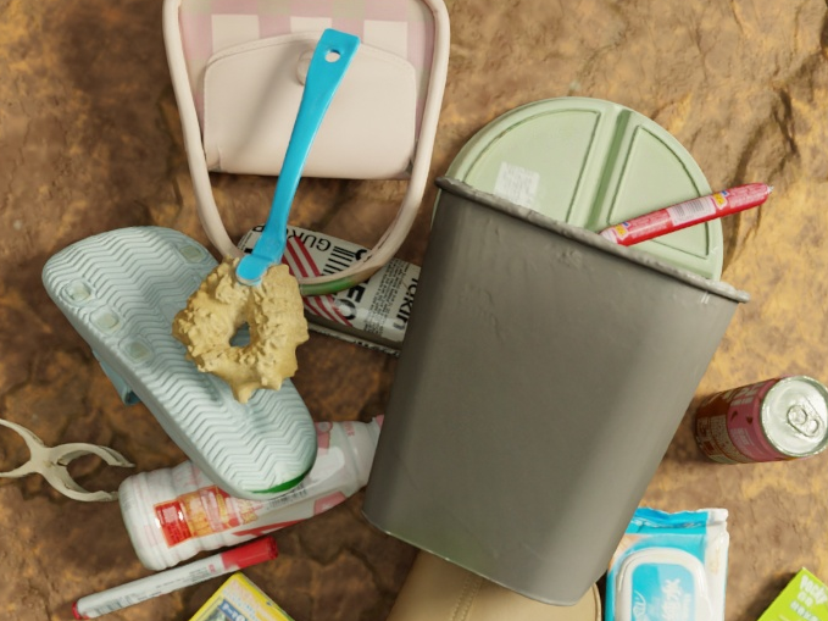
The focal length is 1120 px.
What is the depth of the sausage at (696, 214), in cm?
84.0
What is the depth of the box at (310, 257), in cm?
81.4
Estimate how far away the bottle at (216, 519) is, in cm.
78.1
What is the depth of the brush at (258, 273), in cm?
72.1
